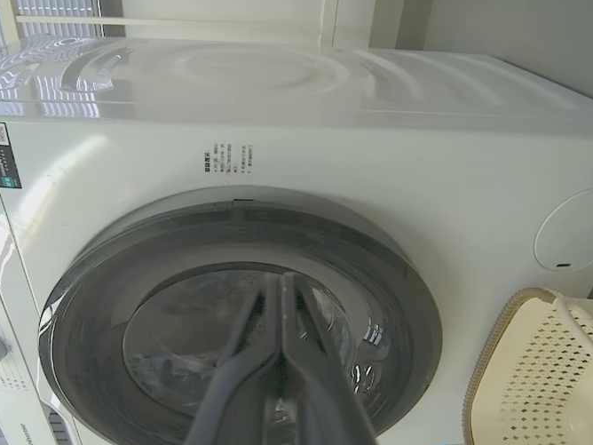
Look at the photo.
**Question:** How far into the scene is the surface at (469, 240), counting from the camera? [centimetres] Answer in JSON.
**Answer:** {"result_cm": 48.5}

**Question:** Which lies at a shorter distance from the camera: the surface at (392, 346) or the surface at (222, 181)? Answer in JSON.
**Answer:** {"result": "surface at (222, 181)"}

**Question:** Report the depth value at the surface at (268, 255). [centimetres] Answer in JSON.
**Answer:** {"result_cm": 41.5}

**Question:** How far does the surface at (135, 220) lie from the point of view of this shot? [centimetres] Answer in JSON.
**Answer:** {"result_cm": 38.8}

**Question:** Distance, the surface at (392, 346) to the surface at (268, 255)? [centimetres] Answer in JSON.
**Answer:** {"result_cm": 21.6}

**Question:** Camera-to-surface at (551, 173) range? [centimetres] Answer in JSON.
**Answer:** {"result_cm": 44.6}

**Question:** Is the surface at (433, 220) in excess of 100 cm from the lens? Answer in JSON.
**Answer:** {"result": false}

